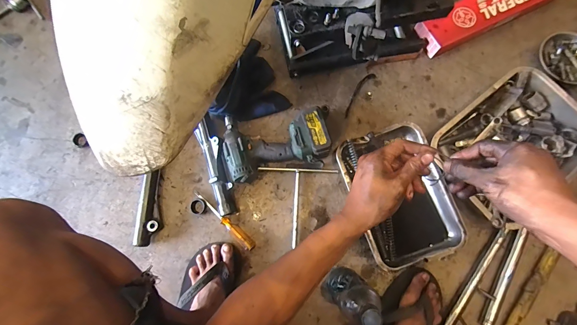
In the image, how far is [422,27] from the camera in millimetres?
729

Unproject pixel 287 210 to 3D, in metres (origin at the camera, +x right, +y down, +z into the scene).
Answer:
(-0.003, 0.116, 0.666)

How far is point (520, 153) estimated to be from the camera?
274 mm

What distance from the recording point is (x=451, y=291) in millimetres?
626

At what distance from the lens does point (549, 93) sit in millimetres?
678

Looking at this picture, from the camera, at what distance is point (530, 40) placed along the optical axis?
30.42 inches

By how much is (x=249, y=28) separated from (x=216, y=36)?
0.064 feet

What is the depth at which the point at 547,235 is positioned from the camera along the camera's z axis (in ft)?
0.816

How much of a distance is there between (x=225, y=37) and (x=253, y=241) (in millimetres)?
569

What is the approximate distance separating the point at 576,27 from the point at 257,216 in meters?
1.028

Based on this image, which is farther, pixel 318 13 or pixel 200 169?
pixel 200 169

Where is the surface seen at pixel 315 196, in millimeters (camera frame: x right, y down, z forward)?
(67, 82, 671)

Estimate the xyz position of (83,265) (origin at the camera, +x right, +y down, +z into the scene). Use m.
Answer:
(-0.208, 0.104, 0.280)

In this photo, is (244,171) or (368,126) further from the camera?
(368,126)

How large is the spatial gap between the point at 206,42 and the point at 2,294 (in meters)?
0.265

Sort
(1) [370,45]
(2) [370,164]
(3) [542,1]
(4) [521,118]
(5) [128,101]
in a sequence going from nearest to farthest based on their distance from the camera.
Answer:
1. (5) [128,101]
2. (2) [370,164]
3. (1) [370,45]
4. (4) [521,118]
5. (3) [542,1]

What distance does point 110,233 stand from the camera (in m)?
0.671

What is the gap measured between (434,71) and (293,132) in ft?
1.445

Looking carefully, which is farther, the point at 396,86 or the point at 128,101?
the point at 396,86

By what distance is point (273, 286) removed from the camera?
13.38 inches

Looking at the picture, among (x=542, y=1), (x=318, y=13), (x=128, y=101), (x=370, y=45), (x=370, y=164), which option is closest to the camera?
(x=128, y=101)

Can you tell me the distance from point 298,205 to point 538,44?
31.57 inches

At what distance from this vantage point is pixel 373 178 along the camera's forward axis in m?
0.335
